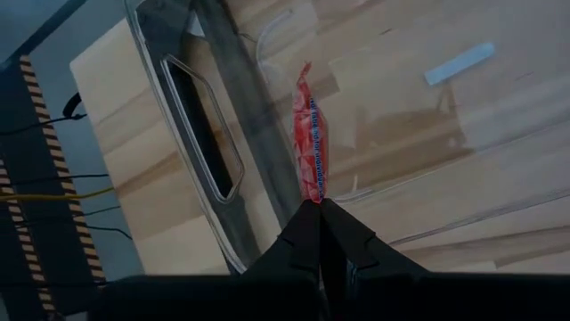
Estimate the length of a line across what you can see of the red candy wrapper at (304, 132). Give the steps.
Real size ≈ 1.2 cm
Endpoints: (293, 133), (325, 132)
Size in pixels = √((325 - 293)² + (133 - 132)²) = 32 px
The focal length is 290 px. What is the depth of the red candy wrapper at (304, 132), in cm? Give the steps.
Depth = focal length · real size / size in pixels = 290 · 1.2 / 32 = 10.9 cm
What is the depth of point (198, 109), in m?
0.24
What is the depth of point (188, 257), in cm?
26.1
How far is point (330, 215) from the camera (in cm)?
8.9
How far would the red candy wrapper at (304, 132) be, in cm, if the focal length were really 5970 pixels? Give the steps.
Depth = focal length · real size / size in pixels = 5970 · 1.2 / 32 = 223.9 cm
